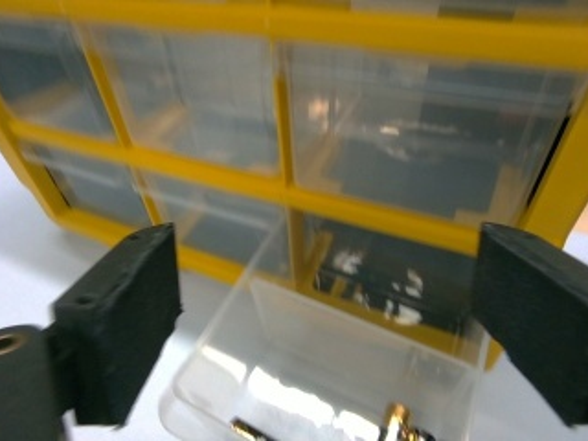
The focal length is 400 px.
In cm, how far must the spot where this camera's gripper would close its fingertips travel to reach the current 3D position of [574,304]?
6.0

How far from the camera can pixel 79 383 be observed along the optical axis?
65mm

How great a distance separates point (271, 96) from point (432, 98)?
77mm

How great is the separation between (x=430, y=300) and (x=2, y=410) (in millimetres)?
243

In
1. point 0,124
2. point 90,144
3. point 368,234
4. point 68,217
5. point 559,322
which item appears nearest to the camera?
point 559,322

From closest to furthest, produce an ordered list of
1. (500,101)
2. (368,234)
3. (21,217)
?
1. (500,101)
2. (368,234)
3. (21,217)

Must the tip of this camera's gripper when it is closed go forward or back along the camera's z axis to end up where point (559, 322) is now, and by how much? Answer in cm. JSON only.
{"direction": "back", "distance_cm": 4.2}

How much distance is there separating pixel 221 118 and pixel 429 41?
0.12 metres

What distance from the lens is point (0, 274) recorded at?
355mm

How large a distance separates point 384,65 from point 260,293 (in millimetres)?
128

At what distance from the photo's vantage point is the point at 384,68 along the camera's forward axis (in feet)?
0.51

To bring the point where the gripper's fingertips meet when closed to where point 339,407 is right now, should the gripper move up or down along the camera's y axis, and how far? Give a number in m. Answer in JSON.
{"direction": "down", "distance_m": 0.111}

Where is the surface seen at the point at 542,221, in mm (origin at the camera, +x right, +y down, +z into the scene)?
(104, 0, 166)

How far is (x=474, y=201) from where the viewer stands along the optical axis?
0.18 metres

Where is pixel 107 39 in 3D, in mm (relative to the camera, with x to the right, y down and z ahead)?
(-99, -96, 211)

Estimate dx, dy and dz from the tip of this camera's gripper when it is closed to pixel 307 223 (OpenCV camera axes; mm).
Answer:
(1, -5, 139)

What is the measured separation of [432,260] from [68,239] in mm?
333

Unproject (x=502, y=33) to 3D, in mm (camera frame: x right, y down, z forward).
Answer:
(69, -62, 132)

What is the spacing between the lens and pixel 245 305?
0.705 ft

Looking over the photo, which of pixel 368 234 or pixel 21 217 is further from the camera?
pixel 21 217

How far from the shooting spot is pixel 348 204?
8.45 inches

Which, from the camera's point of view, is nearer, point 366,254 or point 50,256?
point 366,254

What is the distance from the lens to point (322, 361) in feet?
0.83

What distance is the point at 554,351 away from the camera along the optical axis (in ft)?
0.24

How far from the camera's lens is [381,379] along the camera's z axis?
0.23 meters

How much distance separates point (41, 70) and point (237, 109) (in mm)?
148

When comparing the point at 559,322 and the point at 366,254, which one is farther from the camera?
the point at 366,254
